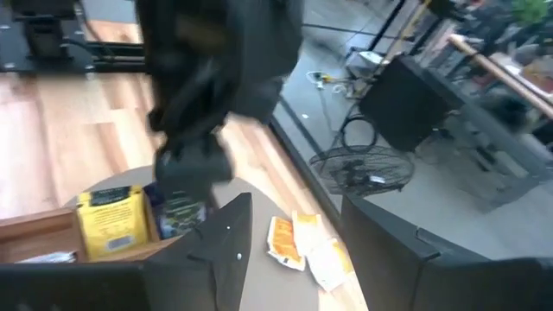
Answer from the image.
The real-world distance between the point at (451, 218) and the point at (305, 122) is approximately 131 centimetres.
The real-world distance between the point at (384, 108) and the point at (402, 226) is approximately 244 centimetres.
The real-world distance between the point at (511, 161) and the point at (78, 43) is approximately 296 centimetres.
